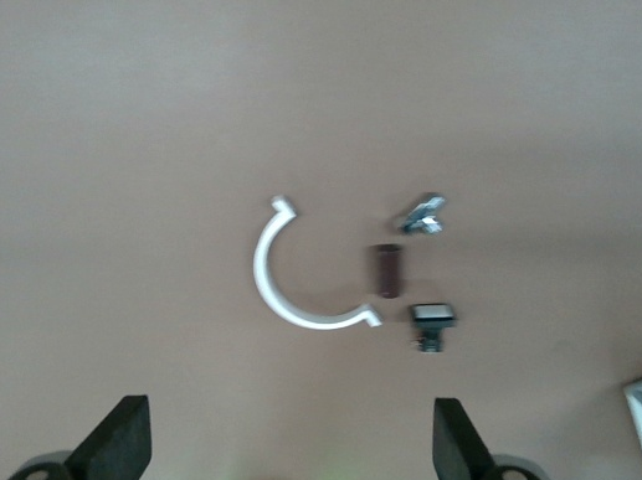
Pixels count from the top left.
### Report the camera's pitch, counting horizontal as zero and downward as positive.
approx. 73°

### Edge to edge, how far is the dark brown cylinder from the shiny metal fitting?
approx. 1.6 cm

